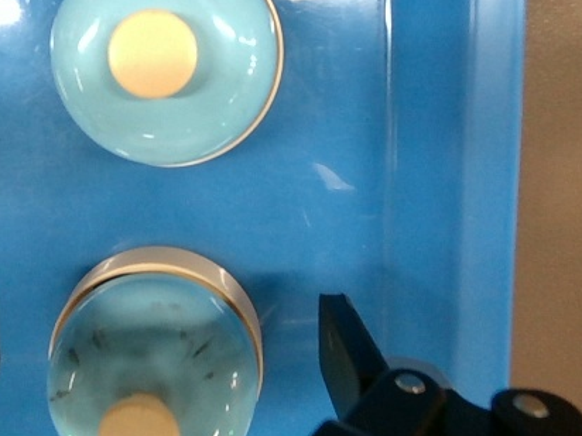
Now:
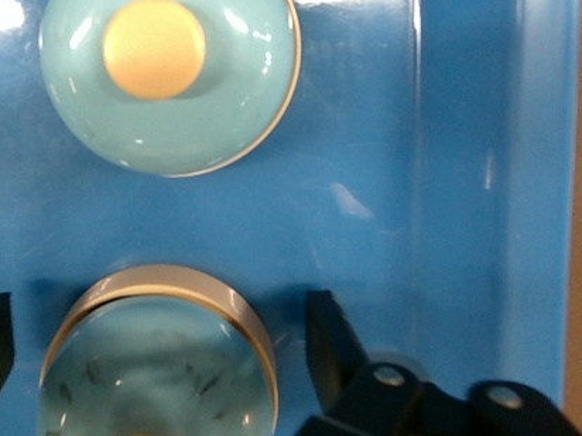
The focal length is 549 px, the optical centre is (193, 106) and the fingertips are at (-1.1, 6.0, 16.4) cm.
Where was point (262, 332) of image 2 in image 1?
[249, 305]
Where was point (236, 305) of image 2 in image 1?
[226, 282]
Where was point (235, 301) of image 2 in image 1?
[225, 278]
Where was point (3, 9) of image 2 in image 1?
[15, 15]
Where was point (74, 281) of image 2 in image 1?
[80, 261]
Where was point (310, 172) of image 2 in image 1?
[292, 162]
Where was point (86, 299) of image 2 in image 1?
[92, 277]
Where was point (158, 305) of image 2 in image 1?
[156, 281]
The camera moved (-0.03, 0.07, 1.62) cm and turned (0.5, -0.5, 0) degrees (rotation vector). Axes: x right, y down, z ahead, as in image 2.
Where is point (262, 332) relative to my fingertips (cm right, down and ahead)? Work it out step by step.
Same point in image 1: (249, 305)
Lens distortion: small
With the camera's turn undone = (249, 305) rotated by (-0.5, 0.5, 0) degrees = (254, 311)
Parallax in y = 311 - 332 = -21 px
Pixels from centre = 311 - 106 = 205 px
Depth = (focal length · move down - pixels from centre · move ahead) / parallax = (549 · 0.07 - 205 · 1.62) / (-21) = (38.43 - 332.1) / (-21) = -293.67 / (-21) = 14.0 cm
Right of the camera = (x - centre x) · depth / focal length = (262 - 193) · 14.0 / 549 = 1.8 cm
Down from the camera = (y - centre y) · depth / focal length = (332 - 106) · 14.0 / 549 = 5.8 cm
Offset = (right, down, depth) - fingertips = (1.8, 5.8, 14.0) - (-1.1, 6.0, 16.4) = (2.9, -0.2, -2.4) cm
Between the fingers? maybe
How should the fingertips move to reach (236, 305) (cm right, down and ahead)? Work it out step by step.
Same point in image 1: (226, 282)
Lens distortion: small
With the camera's turn undone = (226, 282) rotated by (-0.5, 0.5, 0) degrees = (231, 287)
Parallax in y = 287 - 305 = -18 px
Pixels from centre = 287 - 106 = 181 px
Depth = (focal length · move down - pixels from centre · move ahead) / parallax = (549 · 0.07 - 181 · 1.62) / (-18) = (38.43 - 293.22) / (-18) = -254.79 / (-18) = 14.2 cm
Right of the camera = (x - centre x) · depth / focal length = (236 - 193) · 14.2 / 549 = 1.1 cm
Down from the camera = (y - centre y) · depth / focal length = (305 - 106) · 14.2 / 549 = 5.1 cm
Offset = (right, down, depth) - fingertips = (1.1, 5.1, 14.2) - (-1.1, 6.0, 16.4) = (2.2, -0.9, -2.2) cm
Between the fingers? maybe
